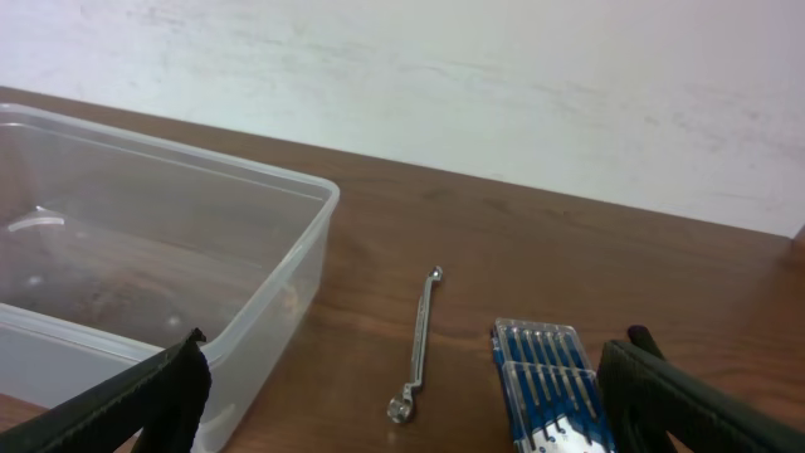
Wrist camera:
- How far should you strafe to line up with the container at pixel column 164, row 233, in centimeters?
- It's 22.2 cm left.
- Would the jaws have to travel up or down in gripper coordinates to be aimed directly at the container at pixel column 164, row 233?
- It's down.
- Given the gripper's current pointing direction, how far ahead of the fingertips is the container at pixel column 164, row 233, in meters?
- 0.270 m.
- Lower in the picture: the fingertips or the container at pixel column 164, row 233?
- The fingertips are lower in the picture.
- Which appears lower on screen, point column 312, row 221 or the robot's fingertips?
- The robot's fingertips are lower in the image.
